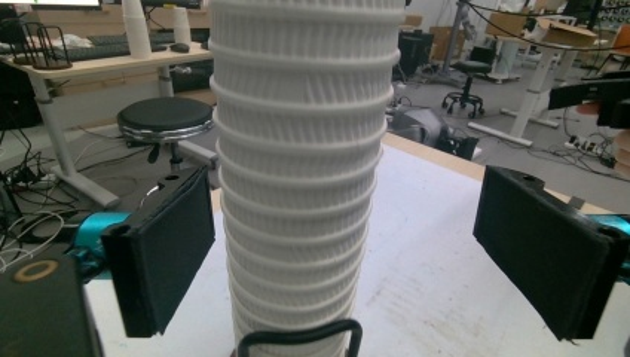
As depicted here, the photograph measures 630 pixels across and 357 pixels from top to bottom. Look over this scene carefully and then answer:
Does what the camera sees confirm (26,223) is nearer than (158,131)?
No

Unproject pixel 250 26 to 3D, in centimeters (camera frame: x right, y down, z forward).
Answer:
(-2.0, -4.8, 10.1)

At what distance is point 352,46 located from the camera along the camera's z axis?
10.5 cm

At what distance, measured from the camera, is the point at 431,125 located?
80.08 inches

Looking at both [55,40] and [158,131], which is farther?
[55,40]

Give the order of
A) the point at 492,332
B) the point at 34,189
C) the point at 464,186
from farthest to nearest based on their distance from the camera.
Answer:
the point at 34,189 → the point at 464,186 → the point at 492,332

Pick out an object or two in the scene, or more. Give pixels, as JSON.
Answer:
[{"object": "wire holder", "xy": [296, 333]}]

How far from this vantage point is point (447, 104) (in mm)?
3255

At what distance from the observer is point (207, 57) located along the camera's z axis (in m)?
1.484

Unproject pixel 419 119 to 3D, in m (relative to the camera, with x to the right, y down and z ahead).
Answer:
(0.672, -0.376, 2.075)

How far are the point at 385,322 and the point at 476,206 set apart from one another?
29.6 cm

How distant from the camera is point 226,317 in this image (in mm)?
315

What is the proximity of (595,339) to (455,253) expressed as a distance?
0.153 metres

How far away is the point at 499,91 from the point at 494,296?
433.3cm

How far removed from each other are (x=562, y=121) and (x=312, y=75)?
146.53 inches

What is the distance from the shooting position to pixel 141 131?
996 millimetres

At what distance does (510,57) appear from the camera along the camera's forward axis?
4.307 m

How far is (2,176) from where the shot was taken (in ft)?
4.133
